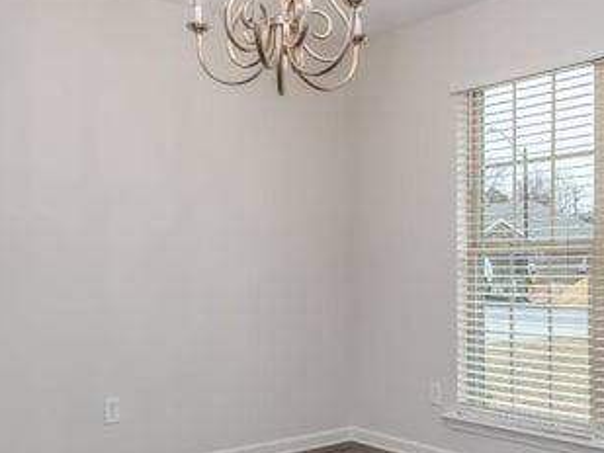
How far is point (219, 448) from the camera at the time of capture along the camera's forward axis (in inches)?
164

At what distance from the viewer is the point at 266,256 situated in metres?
4.44

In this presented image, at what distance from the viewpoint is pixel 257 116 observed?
4458 mm

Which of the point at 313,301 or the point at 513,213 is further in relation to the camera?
the point at 313,301

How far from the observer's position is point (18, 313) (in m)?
3.58

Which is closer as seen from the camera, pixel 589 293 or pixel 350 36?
pixel 350 36

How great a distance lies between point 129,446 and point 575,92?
288cm

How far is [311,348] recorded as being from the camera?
4.60 m

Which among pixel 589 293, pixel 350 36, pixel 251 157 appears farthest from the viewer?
pixel 251 157

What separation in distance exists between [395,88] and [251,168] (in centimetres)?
102

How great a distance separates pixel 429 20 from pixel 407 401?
224 cm

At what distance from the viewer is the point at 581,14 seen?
11.7 ft

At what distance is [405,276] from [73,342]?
6.29ft

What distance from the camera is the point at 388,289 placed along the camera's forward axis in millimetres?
4545

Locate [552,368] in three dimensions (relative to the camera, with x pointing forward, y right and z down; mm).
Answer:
(3616, 1252, 709)

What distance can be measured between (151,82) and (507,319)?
7.45 feet

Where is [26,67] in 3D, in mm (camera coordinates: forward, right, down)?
(3672, -1308, -752)

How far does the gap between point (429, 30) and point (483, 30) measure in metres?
0.42

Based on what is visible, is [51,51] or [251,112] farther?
[251,112]

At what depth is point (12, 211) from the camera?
3.59 m

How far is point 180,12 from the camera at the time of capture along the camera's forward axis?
164 inches

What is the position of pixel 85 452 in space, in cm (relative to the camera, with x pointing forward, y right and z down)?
(372, -109, 114)

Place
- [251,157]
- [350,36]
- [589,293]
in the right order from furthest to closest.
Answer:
[251,157], [589,293], [350,36]
